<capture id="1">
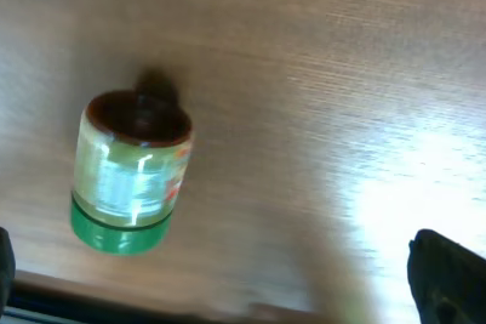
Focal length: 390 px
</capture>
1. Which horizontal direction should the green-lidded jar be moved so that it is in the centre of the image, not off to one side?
right
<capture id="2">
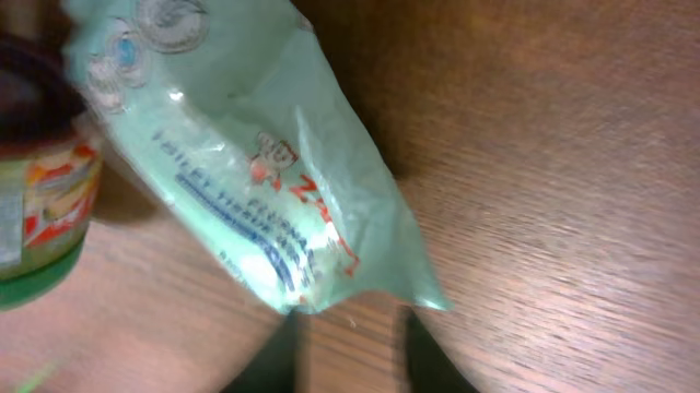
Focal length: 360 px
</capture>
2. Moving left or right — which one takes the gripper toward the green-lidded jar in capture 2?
left
